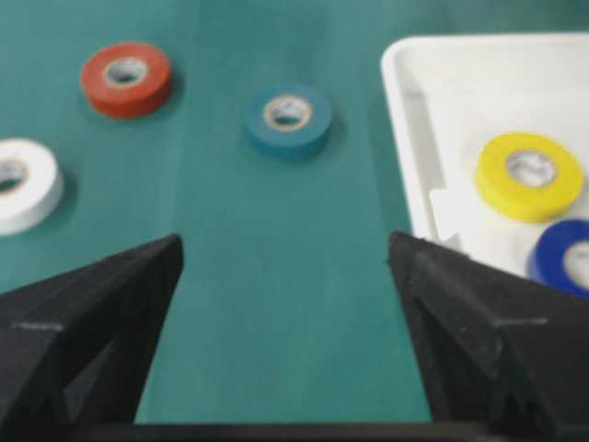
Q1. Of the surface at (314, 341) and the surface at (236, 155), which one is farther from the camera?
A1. The surface at (236, 155)

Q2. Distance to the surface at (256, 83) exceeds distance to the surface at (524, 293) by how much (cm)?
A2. Approx. 41.7 cm

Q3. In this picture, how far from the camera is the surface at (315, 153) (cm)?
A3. Approx. 47.3 cm

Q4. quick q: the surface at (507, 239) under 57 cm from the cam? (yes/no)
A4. Yes

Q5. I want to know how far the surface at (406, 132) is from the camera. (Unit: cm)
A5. Approx. 43.4 cm

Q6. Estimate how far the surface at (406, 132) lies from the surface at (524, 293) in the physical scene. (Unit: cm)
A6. Approx. 34.5 cm

